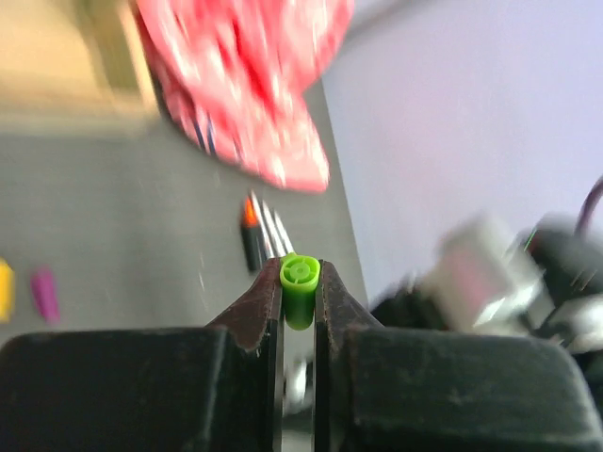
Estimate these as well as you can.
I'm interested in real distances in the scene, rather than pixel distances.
From the point at (76, 143) to the point at (155, 32) it is 13.4 cm.
Checking the point at (395, 252) against the point at (76, 143), the one with less depth is the point at (76, 143).
In the depth comparison of the point at (471, 154) and the point at (155, 32), the closer one is the point at (155, 32).
Measured from the camera, the point at (346, 18) is 46.6 cm away.
The z-distance from the camera to the point at (23, 130) is 30.9 cm.
The point at (417, 206) sits 70.6 cm from the camera.
From the point at (417, 206) to the point at (471, 154) it is 13.1 cm.
